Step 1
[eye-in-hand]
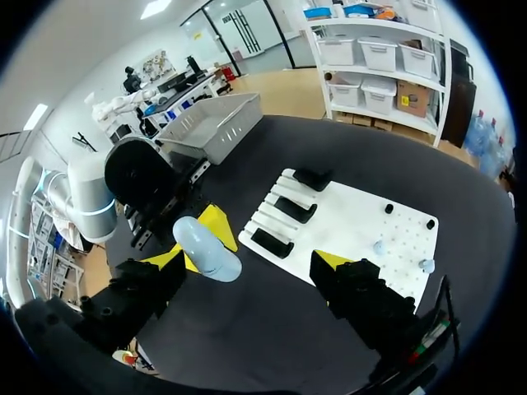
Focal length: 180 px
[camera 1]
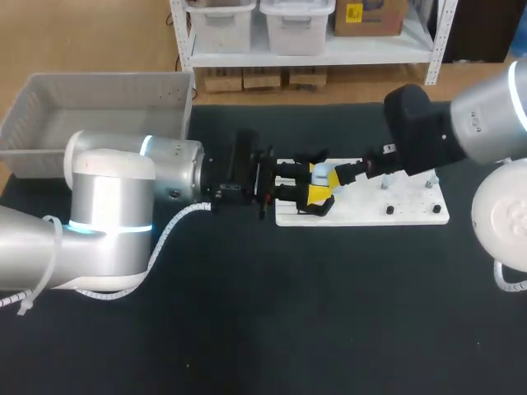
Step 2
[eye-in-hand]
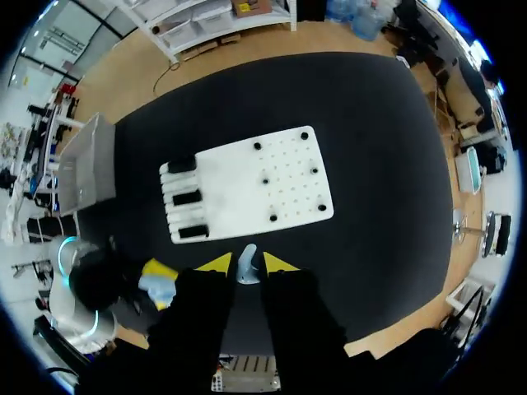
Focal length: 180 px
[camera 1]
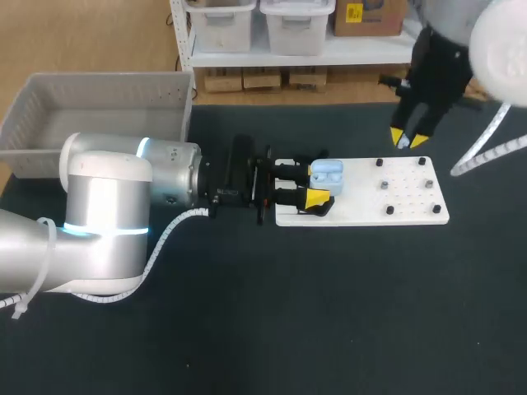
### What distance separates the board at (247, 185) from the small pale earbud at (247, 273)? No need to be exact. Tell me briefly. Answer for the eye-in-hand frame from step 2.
Estimated: 196 mm.

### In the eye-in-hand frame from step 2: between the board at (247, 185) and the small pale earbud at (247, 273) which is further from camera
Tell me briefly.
The board is the farther one.

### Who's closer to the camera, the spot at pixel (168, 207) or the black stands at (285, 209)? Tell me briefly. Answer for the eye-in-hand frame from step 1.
Going with the spot at pixel (168, 207).

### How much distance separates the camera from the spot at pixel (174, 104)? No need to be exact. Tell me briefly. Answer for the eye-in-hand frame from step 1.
Roughly 1441 mm from the viewpoint.

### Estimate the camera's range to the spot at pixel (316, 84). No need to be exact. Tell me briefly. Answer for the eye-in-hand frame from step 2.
271 mm, roughly.

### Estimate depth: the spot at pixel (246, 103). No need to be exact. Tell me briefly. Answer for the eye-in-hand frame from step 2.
292 mm, roughly.

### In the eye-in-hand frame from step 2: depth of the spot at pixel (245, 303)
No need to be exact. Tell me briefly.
Close to 288 mm.

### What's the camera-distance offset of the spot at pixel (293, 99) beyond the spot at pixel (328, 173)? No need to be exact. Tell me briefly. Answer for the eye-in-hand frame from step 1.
Looks like 1813 mm.

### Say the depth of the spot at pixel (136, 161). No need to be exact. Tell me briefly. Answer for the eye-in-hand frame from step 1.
I'd say 147 mm.

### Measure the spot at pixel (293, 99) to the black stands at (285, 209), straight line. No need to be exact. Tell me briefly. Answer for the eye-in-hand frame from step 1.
That's roughly 2242 mm.

